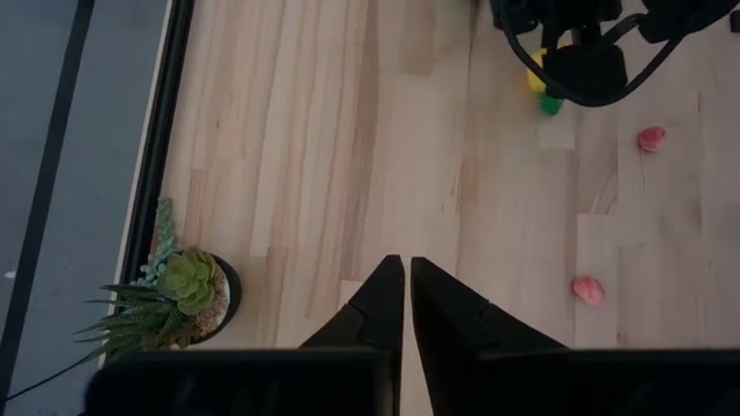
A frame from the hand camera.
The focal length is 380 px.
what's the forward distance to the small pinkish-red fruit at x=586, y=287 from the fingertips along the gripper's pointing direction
around 26.6 cm
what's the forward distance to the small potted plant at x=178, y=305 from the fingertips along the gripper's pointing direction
around 23.2 cm
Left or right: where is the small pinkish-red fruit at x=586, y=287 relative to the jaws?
right
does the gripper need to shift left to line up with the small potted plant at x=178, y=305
yes
